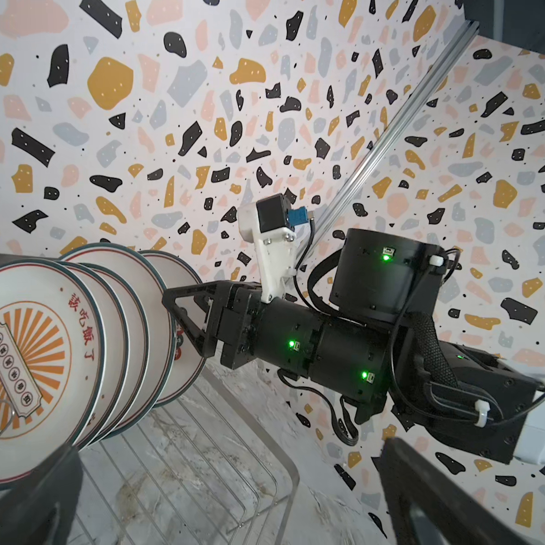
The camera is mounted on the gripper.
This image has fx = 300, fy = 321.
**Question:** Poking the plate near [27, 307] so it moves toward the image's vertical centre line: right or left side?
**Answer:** Left.

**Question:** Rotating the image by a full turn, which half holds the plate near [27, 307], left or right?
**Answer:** Left.

